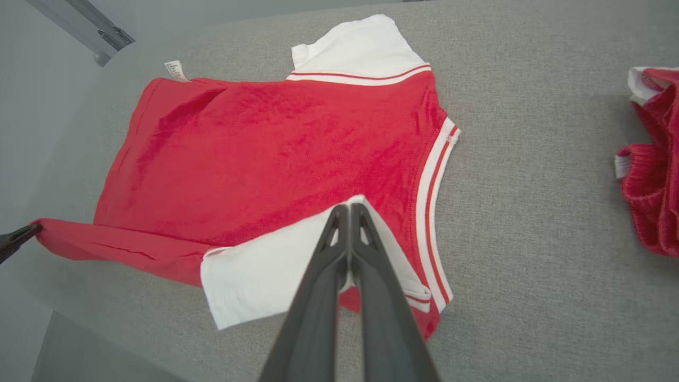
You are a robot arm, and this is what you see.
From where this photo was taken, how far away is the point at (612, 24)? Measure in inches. about 10.0in
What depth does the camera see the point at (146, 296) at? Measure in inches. about 11.1in
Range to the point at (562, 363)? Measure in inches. about 6.9in
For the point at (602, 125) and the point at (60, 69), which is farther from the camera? the point at (60, 69)
